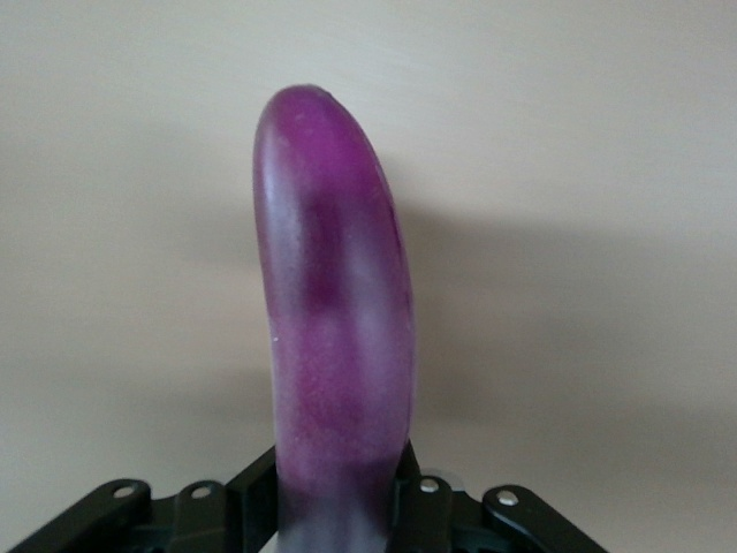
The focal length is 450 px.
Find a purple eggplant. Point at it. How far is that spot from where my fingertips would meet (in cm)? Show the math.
Where the fingertips would meet: at (344, 450), depth ~ 16.4 cm
Purple eggplant: at (331, 250), depth ~ 9.8 cm
Forward = object depth - fingertip depth = 9.8 - 16.4 = -6.6 cm
Right of the fingertips ~ 0.1 cm
Down from the fingertips ~ -6.9 cm
Straight-line distance = sqrt(forward**2 + right**2 + down**2) = sqrt((-6.6)**2 + 0.1**2 + (-6.9)**2) = 9.5 cm
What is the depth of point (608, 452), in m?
0.234
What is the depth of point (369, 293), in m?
0.102
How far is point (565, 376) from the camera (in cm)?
22.2
